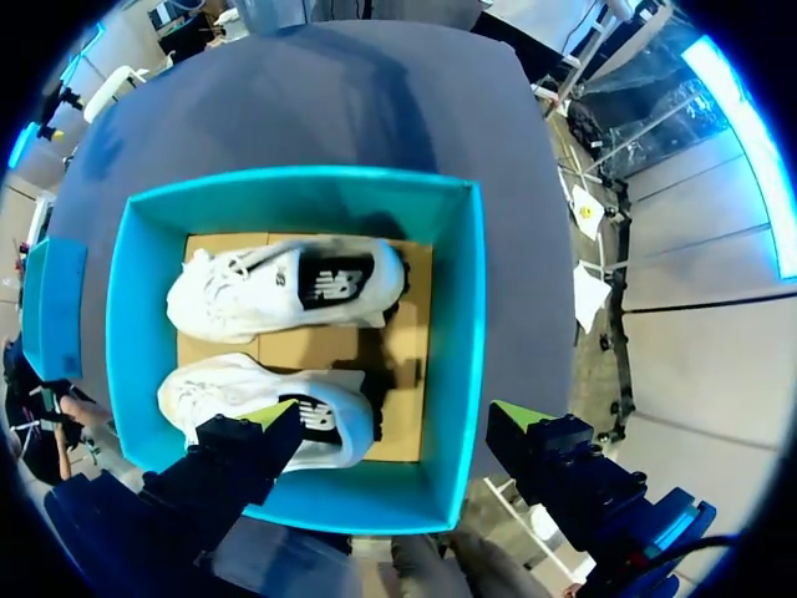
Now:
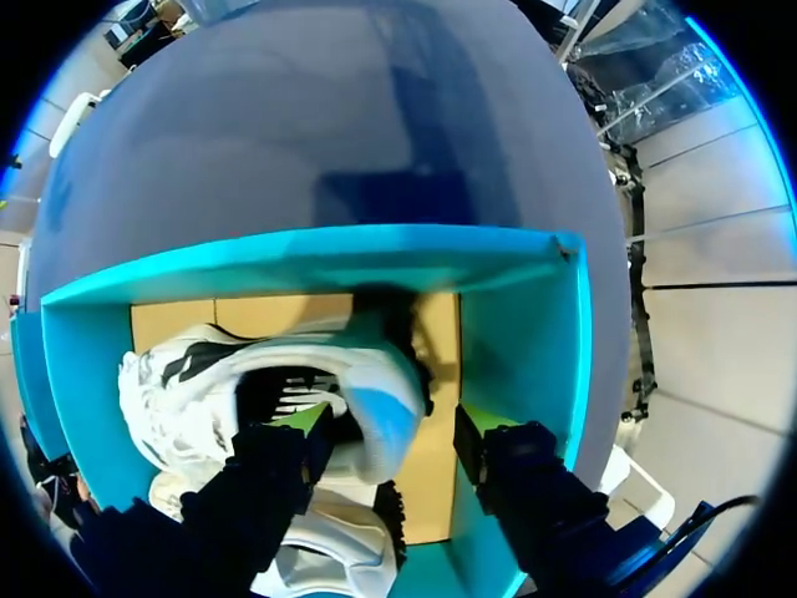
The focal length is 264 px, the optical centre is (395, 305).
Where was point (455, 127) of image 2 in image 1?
[442, 148]
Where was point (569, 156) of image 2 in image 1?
[525, 171]
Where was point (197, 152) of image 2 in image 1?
[263, 139]
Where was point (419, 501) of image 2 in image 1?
[394, 407]
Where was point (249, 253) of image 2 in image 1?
[342, 173]
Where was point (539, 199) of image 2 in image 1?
[496, 198]
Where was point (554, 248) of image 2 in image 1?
[461, 186]
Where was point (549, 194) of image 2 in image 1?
[504, 195]
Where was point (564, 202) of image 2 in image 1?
[516, 201]
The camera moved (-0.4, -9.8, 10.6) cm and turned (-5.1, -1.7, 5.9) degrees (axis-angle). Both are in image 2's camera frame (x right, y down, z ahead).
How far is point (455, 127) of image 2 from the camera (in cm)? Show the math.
In image 1: (442, 148)
Lens distortion: too large to triangulate
Depth ~ 21.2 cm
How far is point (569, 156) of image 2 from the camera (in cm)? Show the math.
In image 1: (525, 171)
Lens distortion: too large to triangulate
Depth ~ 22.0 cm
